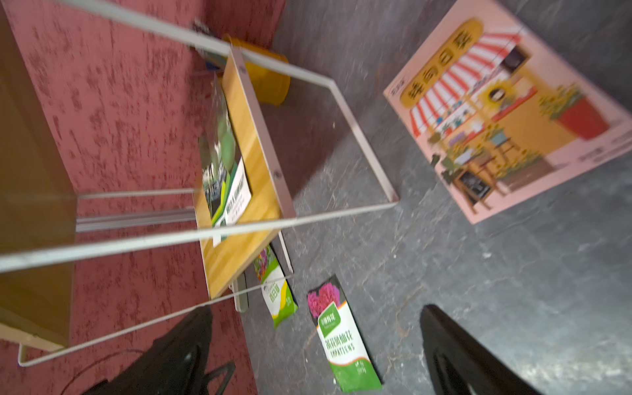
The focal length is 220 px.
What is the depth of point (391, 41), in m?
0.270
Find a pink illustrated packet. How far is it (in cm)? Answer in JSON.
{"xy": [513, 113], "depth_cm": 18.4}
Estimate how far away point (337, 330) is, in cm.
35.9
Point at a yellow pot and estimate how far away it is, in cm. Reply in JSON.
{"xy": [270, 86], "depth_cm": 42.6}
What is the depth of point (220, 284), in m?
0.321
